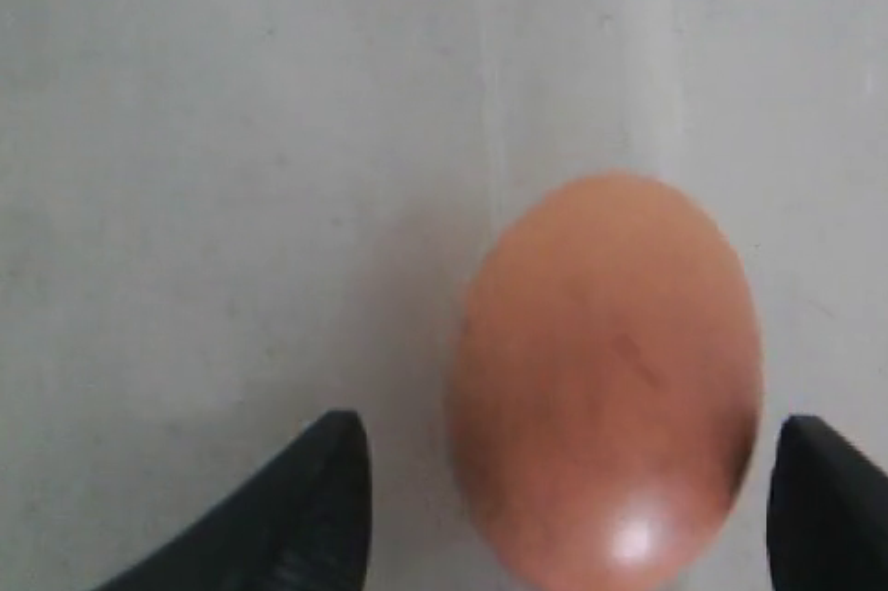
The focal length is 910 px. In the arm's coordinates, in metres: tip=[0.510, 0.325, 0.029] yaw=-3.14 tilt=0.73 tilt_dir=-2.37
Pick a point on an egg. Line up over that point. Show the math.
Egg: at (605, 383)
Going straight down, the gripper lands at: (575, 477)
Error right in the image ≈ -0.005 m (measured in the arm's xy plane; from this camera angle, the point appears right of the landing spot)
Error up in the image ≈ 0.013 m
Image right, in the arm's axes = (cos(yaw), sin(yaw)) = (cos(-3.14), sin(-3.14)) = (-1.000, -0.002)
Image up, in the arm's axes = (-sin(yaw), cos(yaw)) = (0.002, -1.000)
Move = error right × image right + error up × image up = -0.005 × (-1.000, -0.002) + 0.013 × (0.002, -1.000) = (0.005, -0.013) m
Target = tip + move = (0.510, 0.325) + (0.005, -0.013) = (0.515, 0.312) m
Distance to move = √(0.005² + (-0.013)²) = 0.014 m
Already lined up (within 0.02 m)? 0.014 < 0.02, so yes
